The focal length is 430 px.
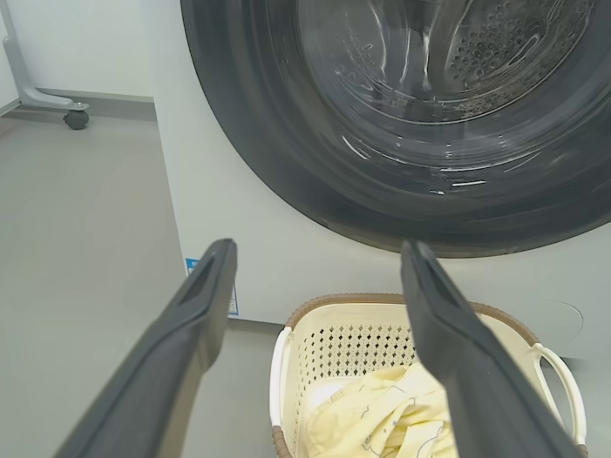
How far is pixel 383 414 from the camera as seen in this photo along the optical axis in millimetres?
439

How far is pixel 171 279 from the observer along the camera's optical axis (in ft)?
2.377

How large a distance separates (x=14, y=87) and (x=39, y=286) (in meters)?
0.680

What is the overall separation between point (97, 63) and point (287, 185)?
2.958ft

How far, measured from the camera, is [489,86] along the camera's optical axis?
0.419 meters

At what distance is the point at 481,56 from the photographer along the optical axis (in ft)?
1.325

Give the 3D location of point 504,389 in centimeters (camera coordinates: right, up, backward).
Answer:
(3.1, -2.5, -6.8)

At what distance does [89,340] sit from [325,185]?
0.443m

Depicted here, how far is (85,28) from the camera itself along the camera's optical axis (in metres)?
1.010

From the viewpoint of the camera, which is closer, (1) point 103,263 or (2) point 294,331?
(2) point 294,331

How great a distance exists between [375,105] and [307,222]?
15.4 cm

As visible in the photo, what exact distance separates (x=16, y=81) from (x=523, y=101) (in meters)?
1.220

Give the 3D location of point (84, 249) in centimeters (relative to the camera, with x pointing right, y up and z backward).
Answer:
(-39.8, -3.6, -78.4)

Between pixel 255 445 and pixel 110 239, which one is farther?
pixel 110 239

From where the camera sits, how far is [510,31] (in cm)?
38.5

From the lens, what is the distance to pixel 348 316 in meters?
0.538

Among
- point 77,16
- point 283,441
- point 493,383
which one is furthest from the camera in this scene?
point 77,16

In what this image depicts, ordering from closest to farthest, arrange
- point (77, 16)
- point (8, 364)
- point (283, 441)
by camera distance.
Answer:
point (283, 441) < point (8, 364) < point (77, 16)

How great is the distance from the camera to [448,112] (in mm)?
440

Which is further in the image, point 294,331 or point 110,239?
point 110,239

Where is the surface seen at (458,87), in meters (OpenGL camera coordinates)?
(0.158, 0.146, -0.426)

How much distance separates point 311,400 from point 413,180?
12.36 inches

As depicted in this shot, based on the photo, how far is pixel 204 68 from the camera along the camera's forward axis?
0.367 metres
